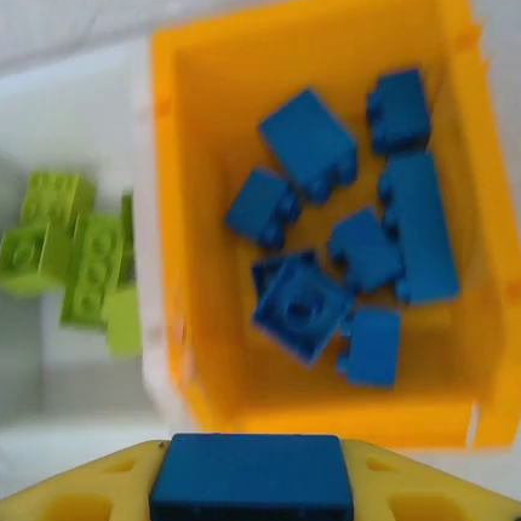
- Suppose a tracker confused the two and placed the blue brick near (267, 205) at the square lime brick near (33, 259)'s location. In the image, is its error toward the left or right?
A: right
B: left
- B
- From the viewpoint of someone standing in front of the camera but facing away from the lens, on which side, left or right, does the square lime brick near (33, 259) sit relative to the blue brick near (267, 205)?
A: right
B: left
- B
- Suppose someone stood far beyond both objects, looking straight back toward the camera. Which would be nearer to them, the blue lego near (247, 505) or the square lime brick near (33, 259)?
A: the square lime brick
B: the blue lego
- A
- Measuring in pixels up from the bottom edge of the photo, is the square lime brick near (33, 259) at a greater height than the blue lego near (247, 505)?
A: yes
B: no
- A
